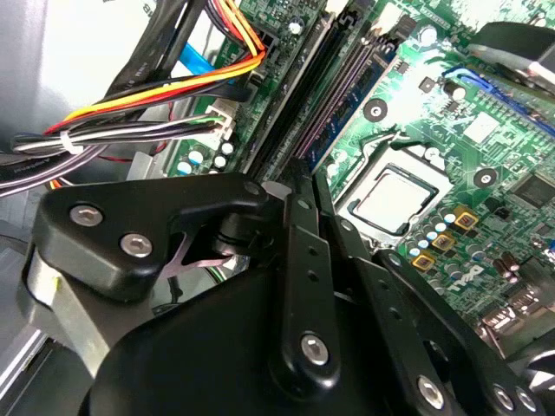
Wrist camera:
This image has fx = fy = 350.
[request] Depth check: which is nearer the camera, point (75, 324) or point (490, 360)? Use a full sentence.
[reply] Between point (75, 324) and point (490, 360), the one that comes first in depth is point (75, 324).
[request] Tell me how far into the scene point (166, 234) sits, measured from the camera. Give it in millimeters. Use a full sentence.
[reply] The camera sees point (166, 234) at a depth of 81 millimetres.
[request] Work out whether point (13, 61) or point (282, 401) is the more distant one. Use a full sentence.
[reply] When point (13, 61) and point (282, 401) are compared by camera distance, the farther is point (13, 61).
[request] Judging from the image, how far is point (282, 401) from point (208, 116) (millimeters)? Use a full sentence.
[reply] As the crow flies, point (282, 401) to point (208, 116) is 120 millimetres.
[request] Camera-to-point (314, 165) range (millimeters)? Use a full sentence.
[reply] The distance from the camera to point (314, 165) comes out to 167 millimetres.
[request] From this vantage point, how far off is point (208, 116) (millimeters)? Use a full sentence.
[reply] Point (208, 116) has a depth from the camera of 150 millimetres.
[request] What distance is there between point (75, 324) and point (166, 234) (millimeters)? Use a full sentence.
[reply] In the real scene, point (75, 324) and point (166, 234) are separated by 26 millimetres, point to point.
